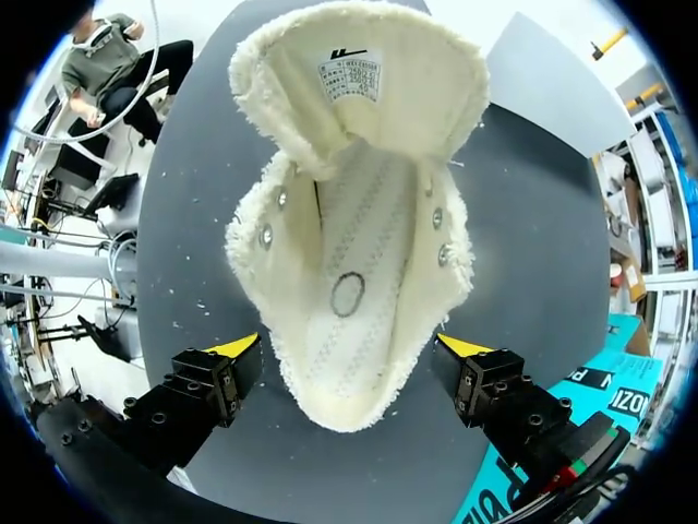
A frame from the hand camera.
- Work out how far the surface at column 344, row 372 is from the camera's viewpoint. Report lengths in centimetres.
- 15.6 centimetres
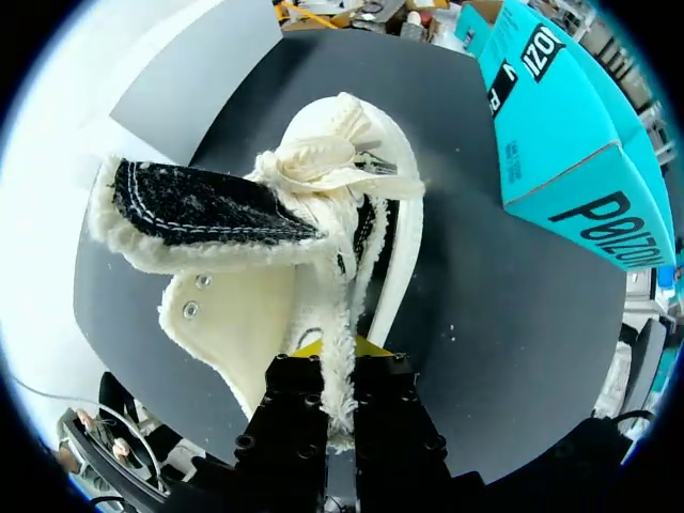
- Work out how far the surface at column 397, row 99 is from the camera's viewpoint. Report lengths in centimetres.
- 21.4 centimetres
